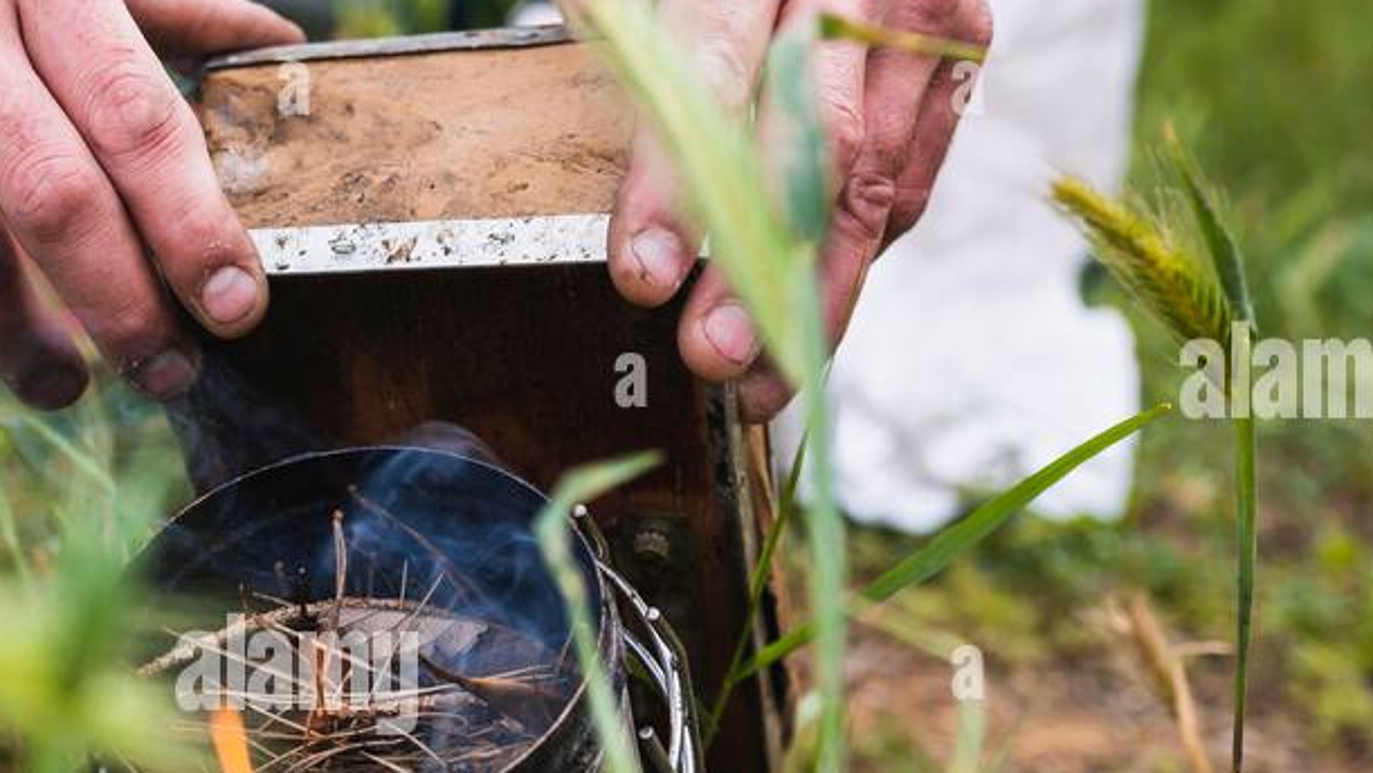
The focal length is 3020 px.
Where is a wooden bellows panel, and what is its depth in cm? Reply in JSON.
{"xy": [488, 315], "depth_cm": 62.1}
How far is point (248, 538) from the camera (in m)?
0.615
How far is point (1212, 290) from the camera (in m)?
0.588
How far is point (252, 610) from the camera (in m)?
0.613
